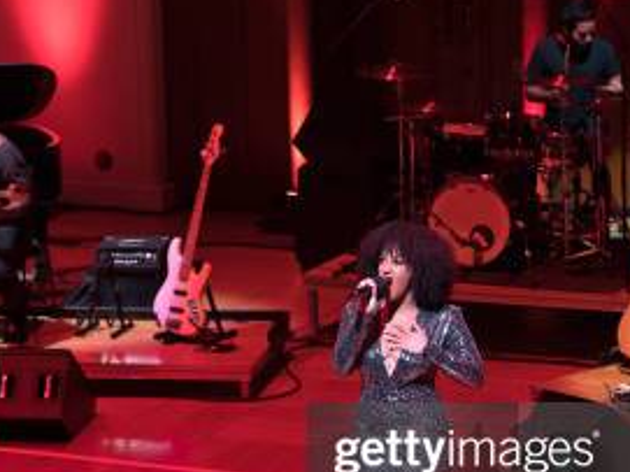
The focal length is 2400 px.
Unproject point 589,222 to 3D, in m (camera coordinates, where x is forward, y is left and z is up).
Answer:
(12.25, -1.39, 0.07)

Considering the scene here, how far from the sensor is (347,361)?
7.20 m

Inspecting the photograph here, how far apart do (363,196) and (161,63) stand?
3335mm

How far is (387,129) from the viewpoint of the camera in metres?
12.9

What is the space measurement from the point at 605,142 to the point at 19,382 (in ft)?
12.1

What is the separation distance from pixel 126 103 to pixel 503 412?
18.5 feet

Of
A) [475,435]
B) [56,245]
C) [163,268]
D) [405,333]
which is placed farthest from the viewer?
[56,245]

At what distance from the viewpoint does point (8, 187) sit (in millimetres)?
11628

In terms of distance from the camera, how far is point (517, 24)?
47.6 ft

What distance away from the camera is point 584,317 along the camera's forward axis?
41.0 feet

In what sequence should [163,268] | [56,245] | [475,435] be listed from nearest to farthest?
[475,435] → [163,268] → [56,245]

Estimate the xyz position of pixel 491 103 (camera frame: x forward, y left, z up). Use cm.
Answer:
(1467, -107, 80)

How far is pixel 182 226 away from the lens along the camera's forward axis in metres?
15.0

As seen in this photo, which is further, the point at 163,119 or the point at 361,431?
the point at 163,119

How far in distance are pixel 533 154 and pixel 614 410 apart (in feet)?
7.98

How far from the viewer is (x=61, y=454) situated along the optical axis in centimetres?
1010

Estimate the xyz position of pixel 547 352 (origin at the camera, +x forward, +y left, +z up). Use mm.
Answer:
(11648, -1120, -562)

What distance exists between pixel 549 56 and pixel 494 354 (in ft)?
5.42

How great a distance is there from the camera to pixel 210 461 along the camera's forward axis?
9.94 m

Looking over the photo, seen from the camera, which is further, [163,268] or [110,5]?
[110,5]

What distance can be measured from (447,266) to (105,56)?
8.63m

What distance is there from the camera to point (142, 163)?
15.5 meters
